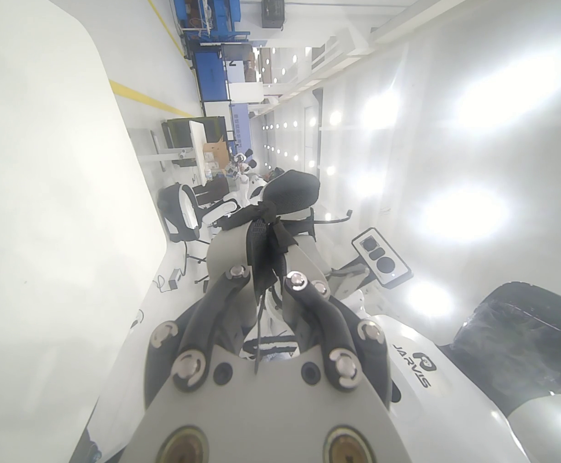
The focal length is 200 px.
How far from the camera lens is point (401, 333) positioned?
429 mm

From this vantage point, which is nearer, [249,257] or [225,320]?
[225,320]

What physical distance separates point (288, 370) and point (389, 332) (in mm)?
451

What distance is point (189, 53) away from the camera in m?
4.960

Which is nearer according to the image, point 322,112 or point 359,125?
point 359,125

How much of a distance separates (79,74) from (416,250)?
520.4 cm

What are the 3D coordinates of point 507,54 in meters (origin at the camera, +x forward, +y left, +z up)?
(3.025, -3.254, 2.546)

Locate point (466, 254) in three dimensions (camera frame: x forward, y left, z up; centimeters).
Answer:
(366.9, -320.0, -39.8)

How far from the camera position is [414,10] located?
13.027ft

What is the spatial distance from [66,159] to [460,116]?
5.022 meters

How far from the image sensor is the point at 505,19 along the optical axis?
301.5cm

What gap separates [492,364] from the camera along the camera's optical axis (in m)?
0.418

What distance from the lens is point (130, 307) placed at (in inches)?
18.04

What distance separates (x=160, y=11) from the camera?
333.6 centimetres

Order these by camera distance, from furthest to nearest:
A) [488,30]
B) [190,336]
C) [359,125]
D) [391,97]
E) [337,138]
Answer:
[337,138] > [359,125] > [391,97] > [488,30] > [190,336]

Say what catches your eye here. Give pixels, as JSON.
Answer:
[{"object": "zip tie", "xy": [258, 324]}]

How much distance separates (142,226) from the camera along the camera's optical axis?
1.837ft

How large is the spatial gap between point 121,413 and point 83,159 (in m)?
1.694
